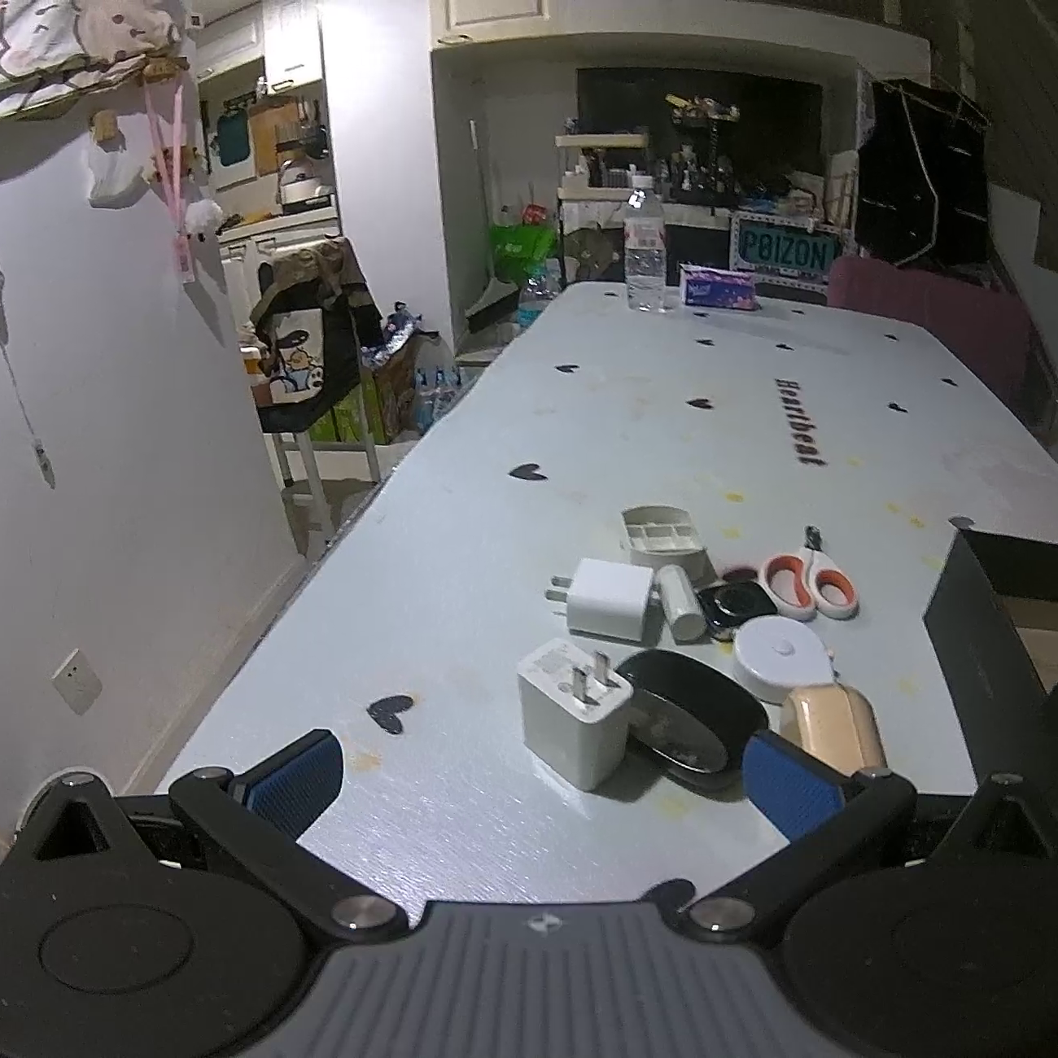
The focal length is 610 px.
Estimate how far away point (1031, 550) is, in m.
0.272
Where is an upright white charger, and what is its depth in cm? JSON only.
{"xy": [573, 713], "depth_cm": 22.8}
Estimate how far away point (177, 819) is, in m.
0.079
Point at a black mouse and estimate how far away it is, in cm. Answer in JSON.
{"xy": [687, 719], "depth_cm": 24.8}
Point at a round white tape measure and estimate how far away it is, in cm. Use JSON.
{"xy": [780, 655], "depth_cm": 29.1}
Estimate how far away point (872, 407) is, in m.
0.582
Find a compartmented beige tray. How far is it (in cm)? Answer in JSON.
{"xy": [663, 534], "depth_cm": 37.9}
